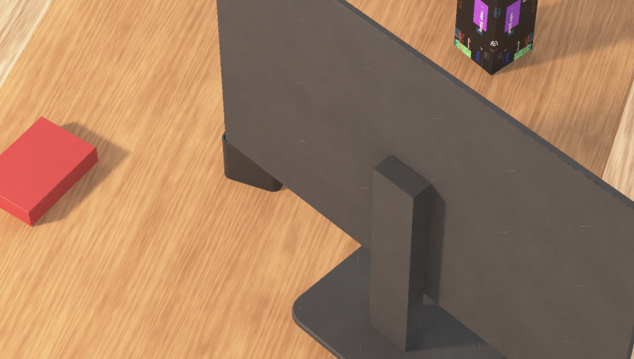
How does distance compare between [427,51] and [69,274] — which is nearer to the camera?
[69,274]

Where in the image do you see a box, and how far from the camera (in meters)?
[42, 169], 2.244 meters

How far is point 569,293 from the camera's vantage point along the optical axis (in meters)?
1.829

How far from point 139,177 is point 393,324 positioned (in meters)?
0.386

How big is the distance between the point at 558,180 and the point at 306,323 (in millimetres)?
482

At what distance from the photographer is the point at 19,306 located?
2.152 m

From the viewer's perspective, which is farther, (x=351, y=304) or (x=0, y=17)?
(x=0, y=17)

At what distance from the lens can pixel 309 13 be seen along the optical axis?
6.188ft

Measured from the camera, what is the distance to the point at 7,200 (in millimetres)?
2216

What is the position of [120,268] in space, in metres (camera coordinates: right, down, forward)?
(-0.225, 0.102, 2.184)

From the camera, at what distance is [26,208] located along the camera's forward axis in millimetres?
2207

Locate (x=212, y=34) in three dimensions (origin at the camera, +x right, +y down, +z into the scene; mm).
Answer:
(-132, -184, 2418)

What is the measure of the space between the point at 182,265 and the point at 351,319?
209mm

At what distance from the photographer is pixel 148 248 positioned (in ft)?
7.226

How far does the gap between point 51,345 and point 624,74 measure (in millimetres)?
790

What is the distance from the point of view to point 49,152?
7.419ft

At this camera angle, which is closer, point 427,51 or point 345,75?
point 345,75

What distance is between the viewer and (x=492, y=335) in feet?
6.523
